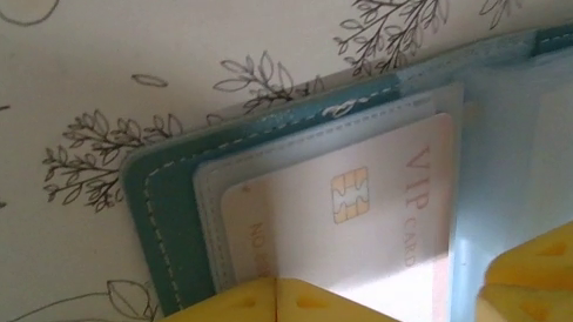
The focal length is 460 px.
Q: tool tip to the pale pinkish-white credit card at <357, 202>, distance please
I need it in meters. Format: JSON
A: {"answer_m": 0.026}
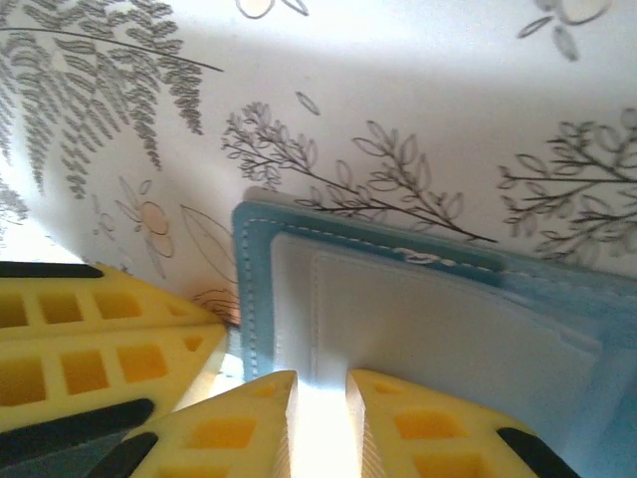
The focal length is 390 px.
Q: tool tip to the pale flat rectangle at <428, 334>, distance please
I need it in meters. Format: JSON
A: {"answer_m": 0.030}
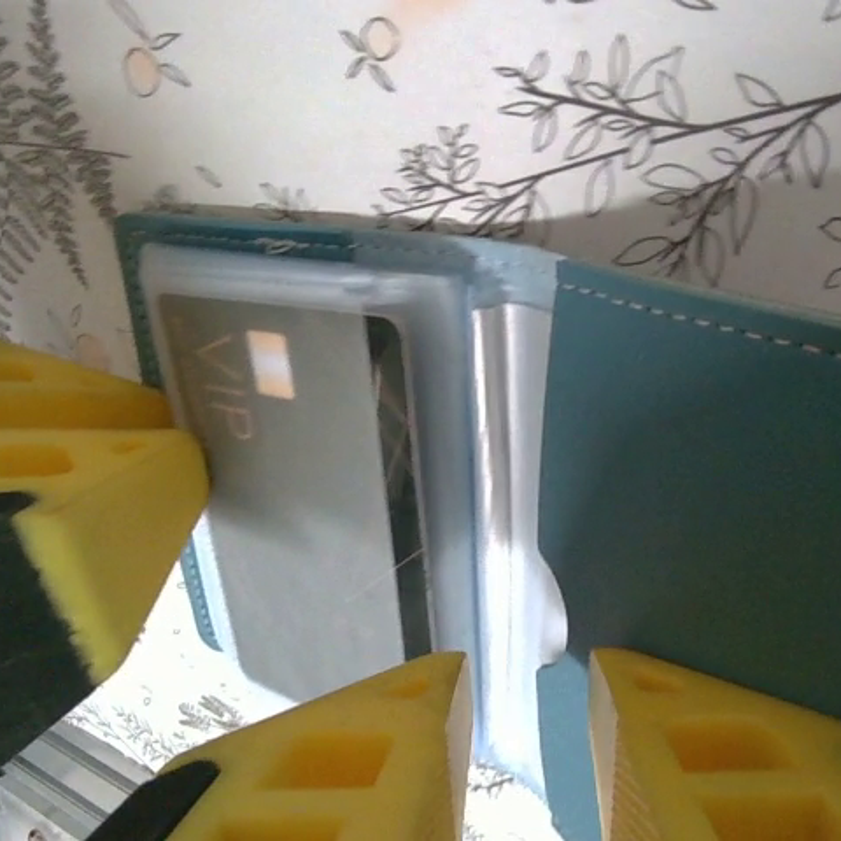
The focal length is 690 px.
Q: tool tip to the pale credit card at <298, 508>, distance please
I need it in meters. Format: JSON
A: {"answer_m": 0.051}
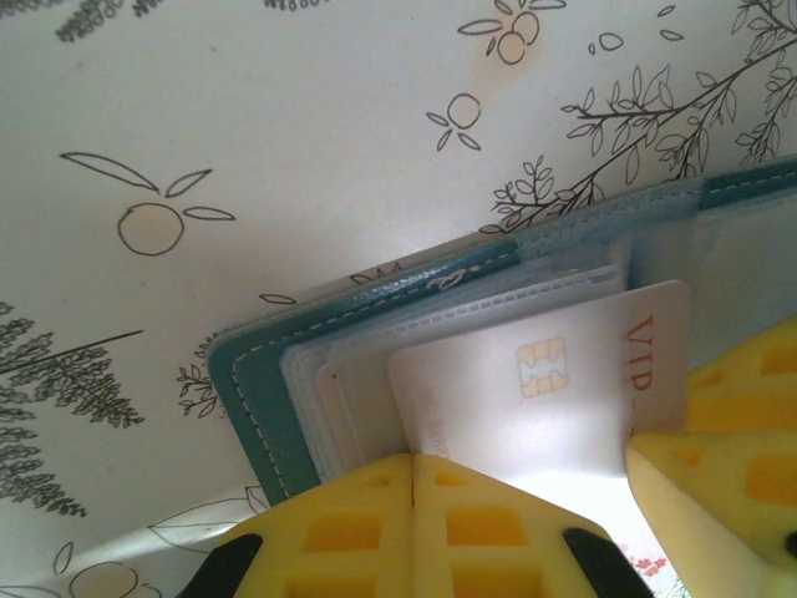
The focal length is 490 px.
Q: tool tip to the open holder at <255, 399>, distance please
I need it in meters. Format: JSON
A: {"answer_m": 0.034}
